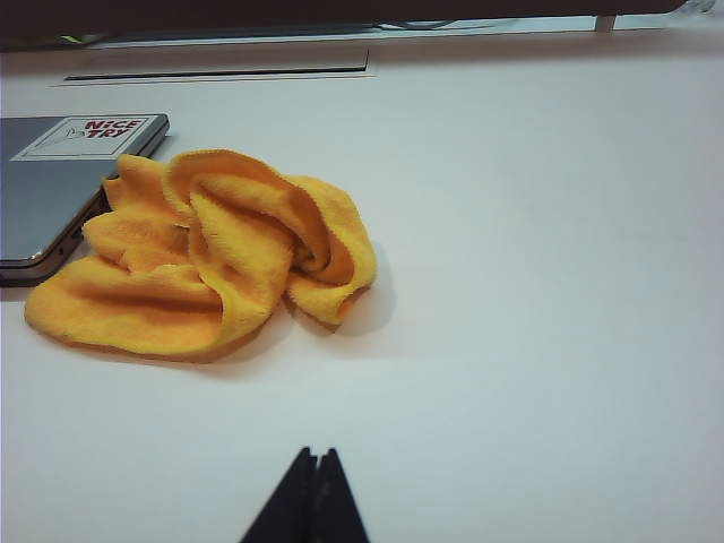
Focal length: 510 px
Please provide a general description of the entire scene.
A crumpled yellow-orange cloth lies on a white tabletop, beside a flat grey device with a labelled top at the left edge. A flat rectangular panel is set into the surface towards the back, beneath a dark object running along the top of the view. The dark tips of a gripper are visible at the bottom, and the right side of the table is largely empty.
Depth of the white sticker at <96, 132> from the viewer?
Around 18 inches.
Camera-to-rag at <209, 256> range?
Approximately 11 inches.
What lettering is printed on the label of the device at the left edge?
The label bears the words "NICE TRY" in red lettering.
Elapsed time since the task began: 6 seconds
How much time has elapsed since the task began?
6 seconds.
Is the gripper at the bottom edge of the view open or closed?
It appears closed.
